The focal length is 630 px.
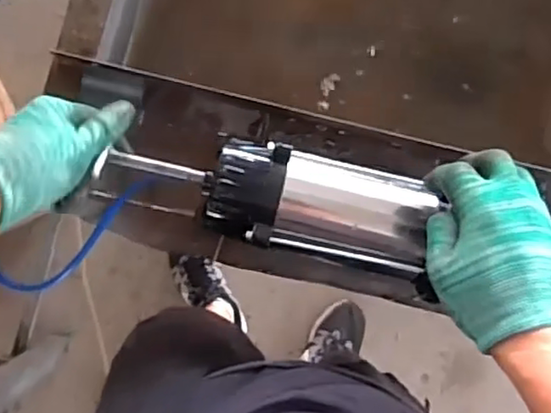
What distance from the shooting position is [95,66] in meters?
0.581

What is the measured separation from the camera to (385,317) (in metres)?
1.421

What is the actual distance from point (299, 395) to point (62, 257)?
100.8 cm

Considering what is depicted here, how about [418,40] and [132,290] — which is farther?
[132,290]

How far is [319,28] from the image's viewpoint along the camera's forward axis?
724 mm

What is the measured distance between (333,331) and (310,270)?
0.793 m

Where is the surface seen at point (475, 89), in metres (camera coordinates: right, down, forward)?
(0.238, -0.140, 0.732)

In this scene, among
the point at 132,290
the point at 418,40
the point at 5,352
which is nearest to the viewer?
the point at 418,40

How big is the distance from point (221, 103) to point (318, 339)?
2.875 feet

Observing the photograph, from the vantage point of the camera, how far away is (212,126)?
611mm

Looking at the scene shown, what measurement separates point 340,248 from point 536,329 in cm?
18.2

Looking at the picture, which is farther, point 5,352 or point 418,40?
point 5,352

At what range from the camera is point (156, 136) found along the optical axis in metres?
0.621

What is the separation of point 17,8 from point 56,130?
111.4 centimetres

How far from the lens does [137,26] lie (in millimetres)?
726

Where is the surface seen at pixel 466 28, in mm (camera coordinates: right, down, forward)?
(226, -211, 718)

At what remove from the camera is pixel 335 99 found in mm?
730

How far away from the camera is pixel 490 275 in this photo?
42.4 centimetres

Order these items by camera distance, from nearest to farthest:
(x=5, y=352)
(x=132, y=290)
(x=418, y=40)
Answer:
(x=418, y=40), (x=5, y=352), (x=132, y=290)

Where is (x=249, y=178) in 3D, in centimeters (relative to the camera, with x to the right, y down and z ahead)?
(-2.1, -2.4, 52.0)

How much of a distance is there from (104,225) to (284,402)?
0.251 metres

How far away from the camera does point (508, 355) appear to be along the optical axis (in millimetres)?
420
